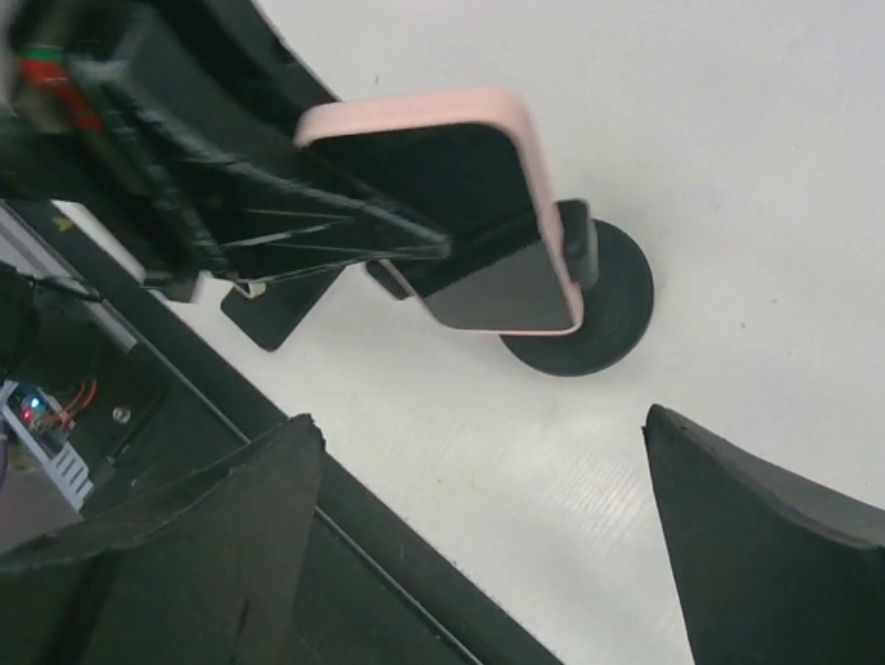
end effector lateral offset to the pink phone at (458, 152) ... 0.8 cm left
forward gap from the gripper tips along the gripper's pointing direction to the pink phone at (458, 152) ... 7.5 cm
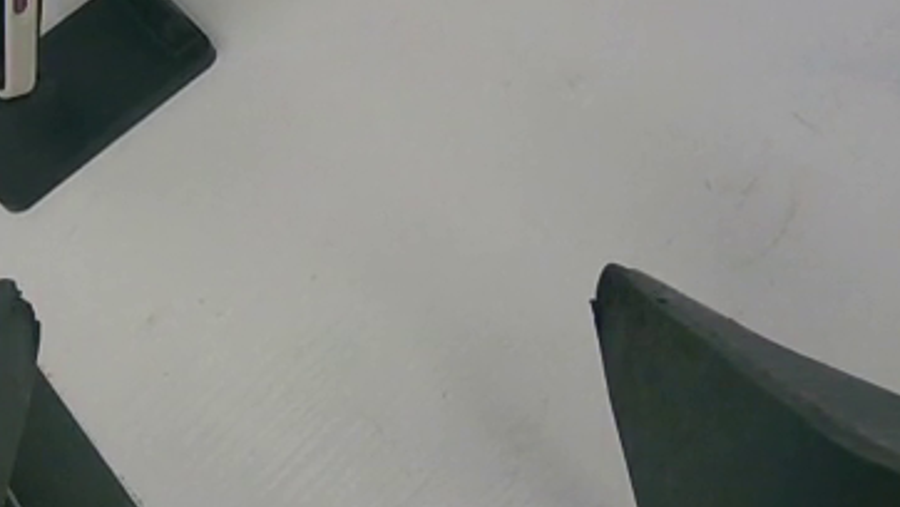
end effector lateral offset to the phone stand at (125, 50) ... 8.7 cm left
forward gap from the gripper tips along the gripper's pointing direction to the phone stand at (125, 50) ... 23.9 cm
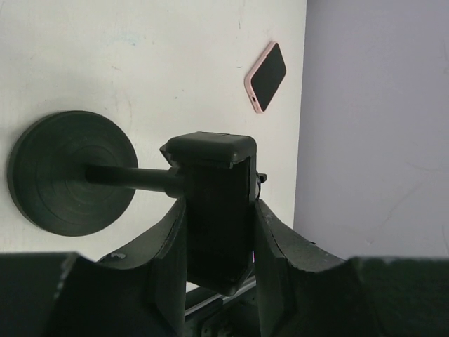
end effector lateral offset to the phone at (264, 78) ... 7.1 cm right
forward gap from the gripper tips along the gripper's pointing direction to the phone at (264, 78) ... 37.3 cm
